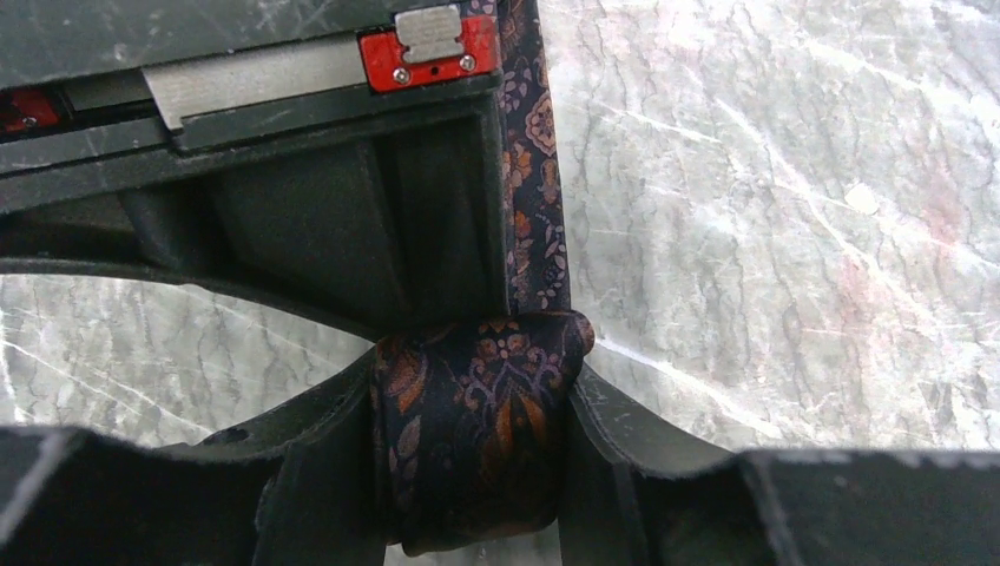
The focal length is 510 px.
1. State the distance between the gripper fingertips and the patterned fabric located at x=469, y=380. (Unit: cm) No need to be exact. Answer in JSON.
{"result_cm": 4}
